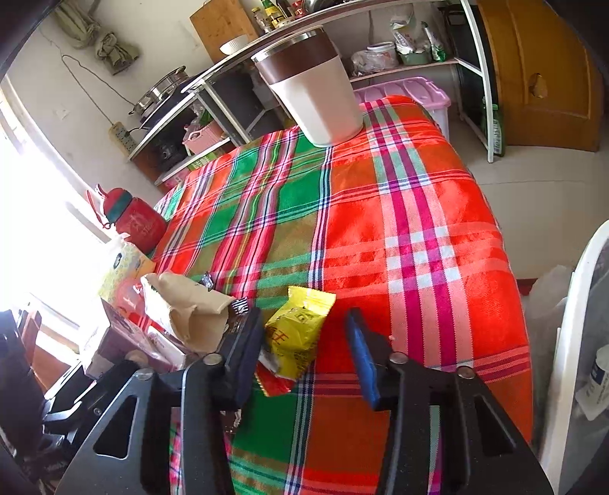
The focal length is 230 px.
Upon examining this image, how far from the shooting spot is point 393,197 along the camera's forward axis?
0.162m

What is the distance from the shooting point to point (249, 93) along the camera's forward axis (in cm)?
93.2

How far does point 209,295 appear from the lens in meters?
0.175

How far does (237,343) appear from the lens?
89mm

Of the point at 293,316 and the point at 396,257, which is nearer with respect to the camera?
the point at 293,316

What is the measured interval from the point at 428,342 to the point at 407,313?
0.80 inches

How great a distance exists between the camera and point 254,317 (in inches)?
4.27

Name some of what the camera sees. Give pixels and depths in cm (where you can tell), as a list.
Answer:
- yellow snack packet [297, 331]: 10.8 cm
- crushed beige paper cup [190, 312]: 15.1 cm
- white bin [571, 343]

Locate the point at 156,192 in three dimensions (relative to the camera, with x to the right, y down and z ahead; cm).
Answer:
(-90.3, -39.6, 121.0)

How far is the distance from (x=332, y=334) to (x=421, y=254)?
7.0 centimetres

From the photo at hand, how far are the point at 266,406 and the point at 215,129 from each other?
1025 mm

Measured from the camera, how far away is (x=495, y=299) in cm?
9.0

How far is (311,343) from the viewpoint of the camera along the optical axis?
107mm

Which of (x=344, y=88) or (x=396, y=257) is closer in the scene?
(x=396, y=257)

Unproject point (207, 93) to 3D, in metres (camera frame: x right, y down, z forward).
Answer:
(-0.379, -0.651, 0.711)

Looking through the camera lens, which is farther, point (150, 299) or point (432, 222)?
point (150, 299)

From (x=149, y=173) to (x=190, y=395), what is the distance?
4.945 ft

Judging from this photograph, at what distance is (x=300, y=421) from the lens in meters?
0.106
